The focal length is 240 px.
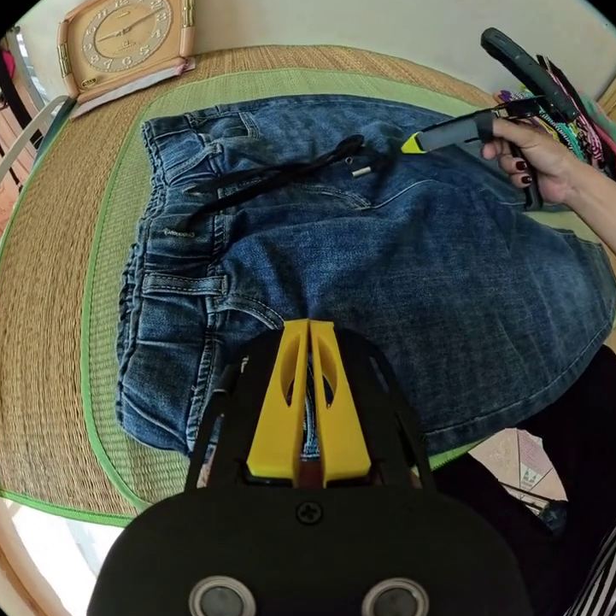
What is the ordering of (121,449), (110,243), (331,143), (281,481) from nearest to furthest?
(281,481)
(121,449)
(110,243)
(331,143)

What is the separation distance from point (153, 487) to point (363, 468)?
21.2 centimetres

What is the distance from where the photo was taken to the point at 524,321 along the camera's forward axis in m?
0.23

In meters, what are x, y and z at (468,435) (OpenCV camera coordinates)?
(0.159, 0.121, 0.183)

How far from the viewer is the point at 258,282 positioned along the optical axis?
0.663 ft

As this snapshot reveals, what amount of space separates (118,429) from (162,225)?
0.19m

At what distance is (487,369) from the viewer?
20.7 centimetres

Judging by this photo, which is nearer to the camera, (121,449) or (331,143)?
(121,449)

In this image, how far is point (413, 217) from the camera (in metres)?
0.23

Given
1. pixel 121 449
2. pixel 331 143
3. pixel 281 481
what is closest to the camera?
pixel 281 481

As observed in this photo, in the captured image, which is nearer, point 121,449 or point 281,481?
point 281,481

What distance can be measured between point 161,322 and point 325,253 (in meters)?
0.15

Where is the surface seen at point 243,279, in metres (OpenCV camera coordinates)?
(-0.054, -0.024, 0.197)

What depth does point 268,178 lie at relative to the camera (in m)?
0.24

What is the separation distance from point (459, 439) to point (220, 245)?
0.933 ft

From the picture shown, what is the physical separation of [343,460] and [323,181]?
0.28 meters

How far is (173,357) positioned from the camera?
16.6 cm

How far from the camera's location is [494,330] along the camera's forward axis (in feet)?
0.74

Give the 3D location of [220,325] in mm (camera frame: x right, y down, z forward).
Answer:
(-71, 13, 189)

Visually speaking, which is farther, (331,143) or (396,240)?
(331,143)

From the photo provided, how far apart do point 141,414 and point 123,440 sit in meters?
0.06

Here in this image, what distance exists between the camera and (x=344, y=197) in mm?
261

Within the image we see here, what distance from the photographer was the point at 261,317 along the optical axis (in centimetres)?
19.5
